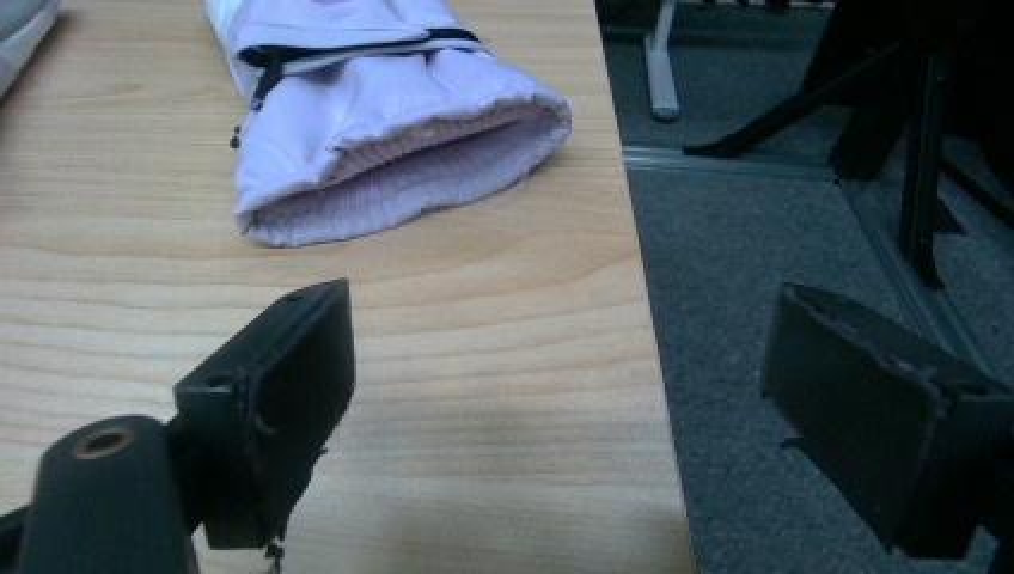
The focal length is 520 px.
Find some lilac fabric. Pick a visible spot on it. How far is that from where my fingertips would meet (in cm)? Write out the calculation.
Where the fingertips would meet: pixel (547, 316), depth ≈ 11.2 cm
Lilac fabric: pixel (400, 125), depth ≈ 16.0 cm
Ahead = object depth - fingertip depth = 16.0 - 11.2 = 4.8 cm
Right of the fingertips ≈ -4.1 cm
Down from the fingertips ≈ -5.6 cm
Distance = sqrt(ahead^2 + right^2 + down^2) = sqrt(4.8^2 + (-4.1)^2 + (-5.6)^2) = 8.4 cm
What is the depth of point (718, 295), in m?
1.014
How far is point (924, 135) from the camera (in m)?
1.014
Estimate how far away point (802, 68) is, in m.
1.689
